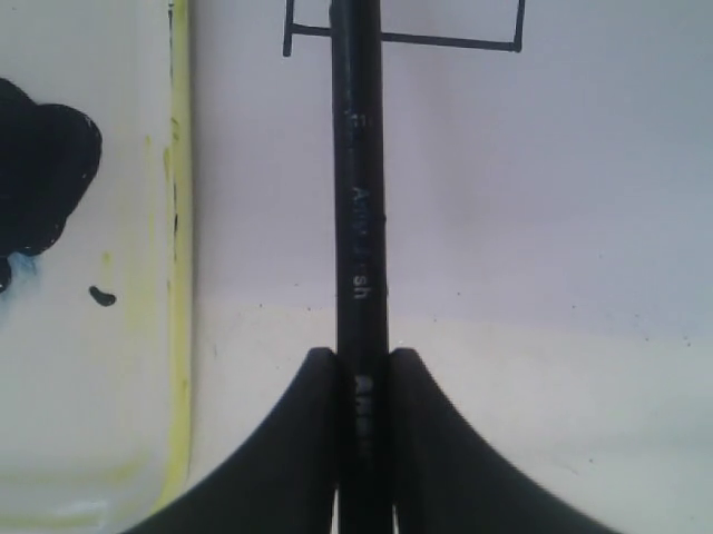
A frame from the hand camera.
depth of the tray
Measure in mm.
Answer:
199 mm.
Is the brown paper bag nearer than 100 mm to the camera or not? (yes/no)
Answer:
Not in the image.
